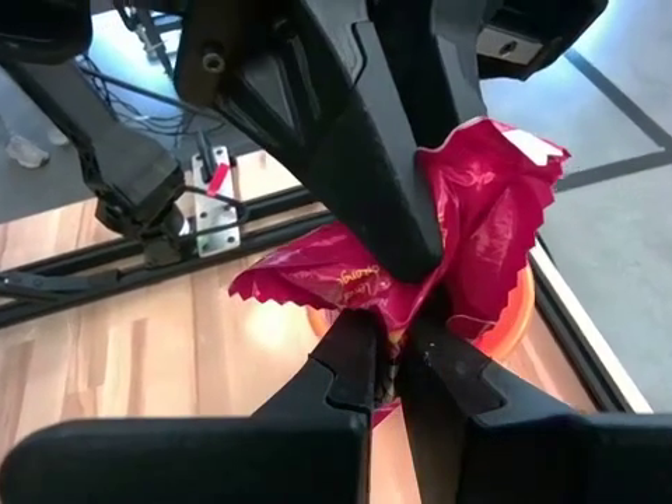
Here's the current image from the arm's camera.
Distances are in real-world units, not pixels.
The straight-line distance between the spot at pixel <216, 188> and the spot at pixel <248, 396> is 270 millimeters.
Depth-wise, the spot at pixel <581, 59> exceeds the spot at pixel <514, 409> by 2004 millimeters.
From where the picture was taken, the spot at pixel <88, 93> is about 412 millimeters away.
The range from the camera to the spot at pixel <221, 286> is 535 millimeters.
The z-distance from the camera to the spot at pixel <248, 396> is 447 millimeters.
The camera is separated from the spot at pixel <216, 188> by 585 millimeters.
